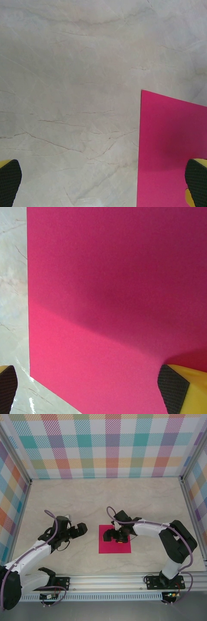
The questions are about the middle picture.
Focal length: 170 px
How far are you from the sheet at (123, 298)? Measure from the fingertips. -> 0.04 metres
